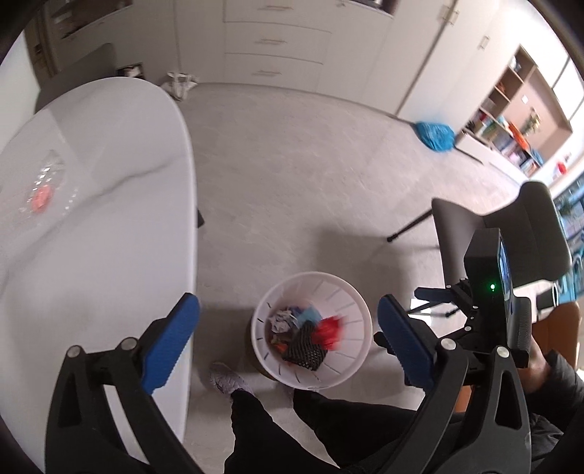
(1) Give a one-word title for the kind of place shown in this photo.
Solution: Room
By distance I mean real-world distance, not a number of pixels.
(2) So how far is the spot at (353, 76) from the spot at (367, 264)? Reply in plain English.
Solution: Roughly 1.47 metres in a straight line.
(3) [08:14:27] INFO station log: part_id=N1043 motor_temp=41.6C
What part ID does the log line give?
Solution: The part ID is N1043.
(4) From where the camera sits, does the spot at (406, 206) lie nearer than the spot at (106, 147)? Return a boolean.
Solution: false
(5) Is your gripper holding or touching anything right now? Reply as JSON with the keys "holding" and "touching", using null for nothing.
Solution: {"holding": null, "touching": null}
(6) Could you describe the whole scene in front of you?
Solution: I'm looking down at a room with a pale speckled floor, where a round white tub holding a few mixed items sits near someone's legs. A large white table with a clear package on it fills the left side, and there are white drawers and cabinets at the back. On the right are dark chairs, a hand holding a black device, a blue item on the floor and shelves filled with assorted things.
